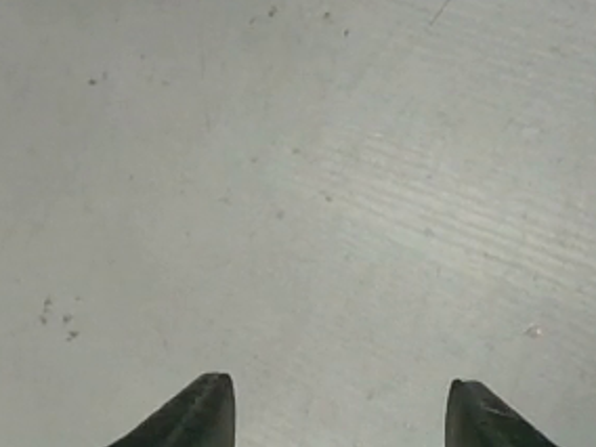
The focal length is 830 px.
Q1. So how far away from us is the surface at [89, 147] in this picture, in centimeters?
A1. 35.9 centimeters.

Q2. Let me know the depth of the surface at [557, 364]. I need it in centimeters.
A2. 26.9 centimeters.

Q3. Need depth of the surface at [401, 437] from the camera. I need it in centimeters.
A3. 28.4 centimeters.

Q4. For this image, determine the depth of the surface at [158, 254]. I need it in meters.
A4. 0.336 meters.

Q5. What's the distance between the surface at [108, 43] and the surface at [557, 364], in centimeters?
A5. 22.9 centimeters.

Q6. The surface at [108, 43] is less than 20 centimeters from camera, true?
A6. No.

